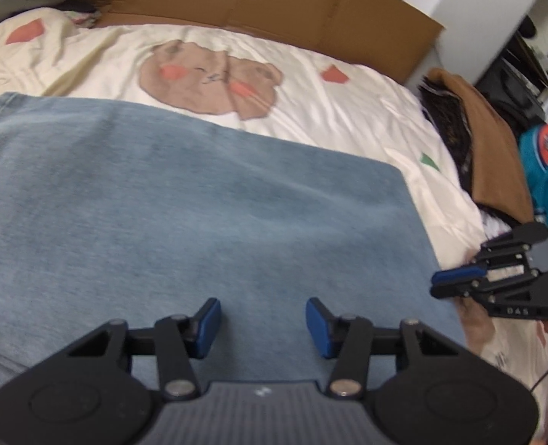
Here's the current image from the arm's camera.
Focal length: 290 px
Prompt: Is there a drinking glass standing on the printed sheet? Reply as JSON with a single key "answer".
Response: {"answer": "no"}

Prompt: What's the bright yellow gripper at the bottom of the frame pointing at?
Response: The gripper is black, pointing at blue fabric.

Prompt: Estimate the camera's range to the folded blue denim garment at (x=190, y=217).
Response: 18.9 centimetres.

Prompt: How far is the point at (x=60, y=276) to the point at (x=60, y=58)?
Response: 34.2 centimetres.

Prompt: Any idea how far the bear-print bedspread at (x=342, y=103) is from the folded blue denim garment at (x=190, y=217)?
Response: 31.7 centimetres.

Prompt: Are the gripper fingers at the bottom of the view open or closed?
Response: They're open, with a clear gap between them.

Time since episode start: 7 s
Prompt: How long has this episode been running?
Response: 7 s

